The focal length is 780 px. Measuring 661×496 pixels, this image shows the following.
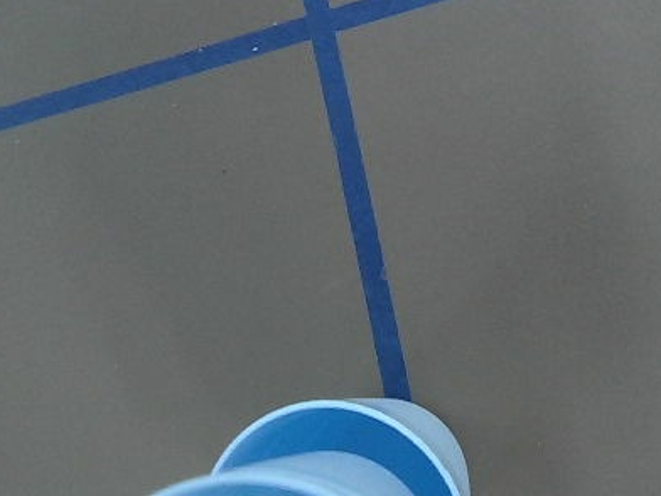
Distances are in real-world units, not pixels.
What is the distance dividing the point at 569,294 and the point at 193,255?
14.7 centimetres

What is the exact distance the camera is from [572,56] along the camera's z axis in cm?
28.0

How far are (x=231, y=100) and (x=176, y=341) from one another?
0.099 metres

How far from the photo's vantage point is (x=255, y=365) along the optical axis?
0.307 m

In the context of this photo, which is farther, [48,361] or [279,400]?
[48,361]

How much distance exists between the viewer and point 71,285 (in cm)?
33.1

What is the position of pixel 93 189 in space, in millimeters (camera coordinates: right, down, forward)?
(-98, -24, 330)

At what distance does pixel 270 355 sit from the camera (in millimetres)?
305

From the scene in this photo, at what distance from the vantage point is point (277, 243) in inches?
12.09

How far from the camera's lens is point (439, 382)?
287 mm

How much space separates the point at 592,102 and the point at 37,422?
0.255m

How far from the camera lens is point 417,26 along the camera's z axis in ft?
0.972

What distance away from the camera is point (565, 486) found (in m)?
0.273

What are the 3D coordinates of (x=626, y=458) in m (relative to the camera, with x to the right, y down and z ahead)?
(0.104, 0.074, 0.268)

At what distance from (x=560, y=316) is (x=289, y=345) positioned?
10.3 cm

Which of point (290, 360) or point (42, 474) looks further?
point (42, 474)

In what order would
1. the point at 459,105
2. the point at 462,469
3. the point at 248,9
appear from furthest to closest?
the point at 248,9 > the point at 459,105 > the point at 462,469

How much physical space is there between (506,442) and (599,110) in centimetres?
12.5

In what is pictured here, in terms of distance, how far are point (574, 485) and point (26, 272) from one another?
0.235 metres

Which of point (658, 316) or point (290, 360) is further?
point (290, 360)

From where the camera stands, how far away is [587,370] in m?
0.273

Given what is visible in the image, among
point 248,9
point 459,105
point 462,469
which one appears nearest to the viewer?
point 462,469

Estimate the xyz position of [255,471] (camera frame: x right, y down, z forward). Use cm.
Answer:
(-2.0, 5.9, 20.9)
